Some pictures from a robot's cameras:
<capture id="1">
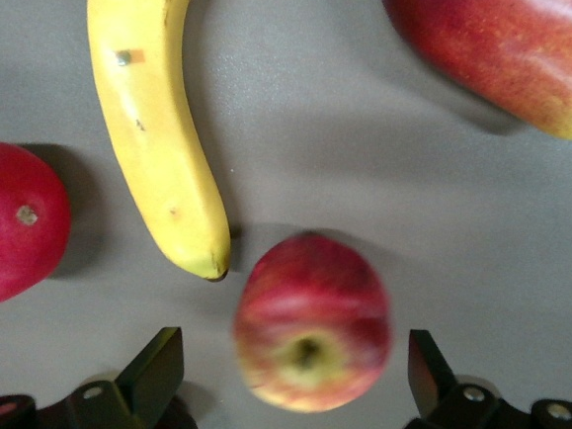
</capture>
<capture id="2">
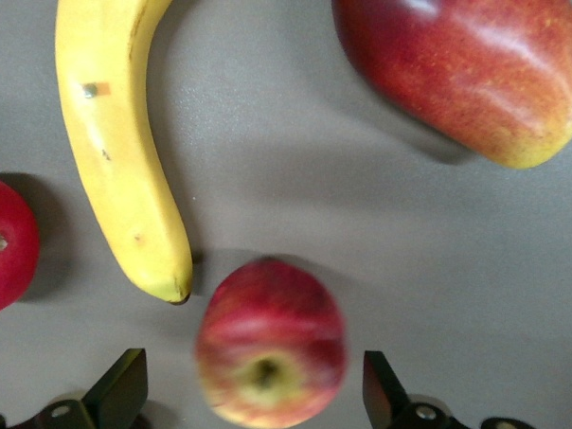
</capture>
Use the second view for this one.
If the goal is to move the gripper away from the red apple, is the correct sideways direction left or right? right
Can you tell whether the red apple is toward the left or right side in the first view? left
